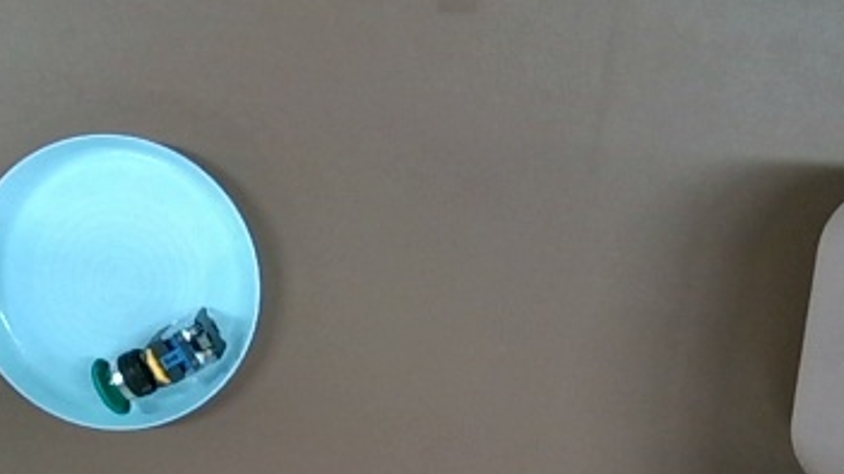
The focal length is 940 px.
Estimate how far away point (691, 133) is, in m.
0.554
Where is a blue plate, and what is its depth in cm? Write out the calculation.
Position in the image: (107, 239)
Edges: (6, 174), (220, 388)
Size in pixels = √((220 − 6)² + (388 − 174)²) = 303 px
True size ≈ 18.5 cm
Depth = focal length × true size ÷ size in pixels = 940 × 18.5 ÷ 303 = 57.4 cm
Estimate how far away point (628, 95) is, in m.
0.552
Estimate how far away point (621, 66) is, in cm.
54.9
